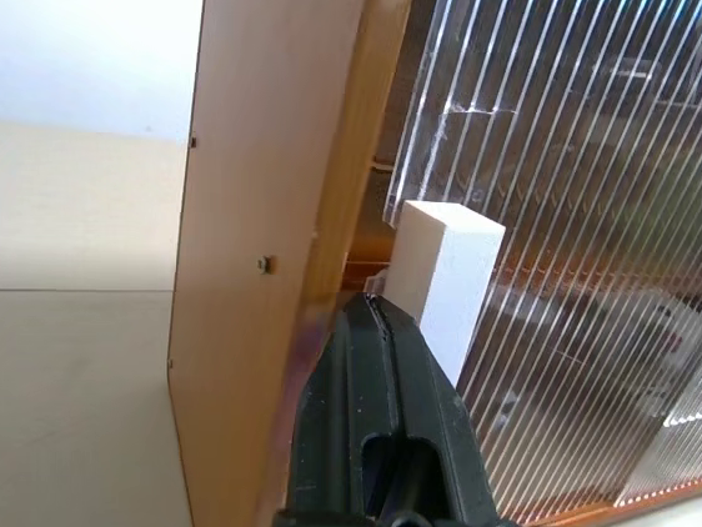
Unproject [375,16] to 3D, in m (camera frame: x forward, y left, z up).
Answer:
(0.080, -0.004, 0.040)

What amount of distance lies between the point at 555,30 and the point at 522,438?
14.0 cm

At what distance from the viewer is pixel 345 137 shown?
0.292 ft

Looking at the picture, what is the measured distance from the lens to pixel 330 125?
9.1cm

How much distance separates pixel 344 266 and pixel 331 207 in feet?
0.04

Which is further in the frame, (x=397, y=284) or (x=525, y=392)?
(x=525, y=392)

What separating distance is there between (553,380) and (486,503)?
0.407 ft

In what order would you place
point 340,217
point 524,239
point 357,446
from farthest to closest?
point 524,239, point 340,217, point 357,446

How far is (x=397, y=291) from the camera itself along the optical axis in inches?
4.24

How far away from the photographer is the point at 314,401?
0.07 meters

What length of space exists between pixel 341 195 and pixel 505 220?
0.187 feet

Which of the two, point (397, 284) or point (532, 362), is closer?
point (397, 284)

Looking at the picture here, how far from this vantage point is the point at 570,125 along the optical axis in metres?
0.13

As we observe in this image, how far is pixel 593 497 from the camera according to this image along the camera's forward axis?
225mm

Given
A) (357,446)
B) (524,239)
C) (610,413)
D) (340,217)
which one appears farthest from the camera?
(610,413)

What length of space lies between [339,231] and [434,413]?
4.0 cm

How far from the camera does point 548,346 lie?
165 millimetres

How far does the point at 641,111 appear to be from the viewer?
13.5 cm

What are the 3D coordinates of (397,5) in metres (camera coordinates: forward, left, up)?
(0.081, -0.008, 0.042)

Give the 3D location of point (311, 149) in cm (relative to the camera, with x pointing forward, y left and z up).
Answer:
(9.7, 0.8, 2.2)

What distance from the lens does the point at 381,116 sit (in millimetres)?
90

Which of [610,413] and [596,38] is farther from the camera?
[610,413]

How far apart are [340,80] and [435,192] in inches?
1.54
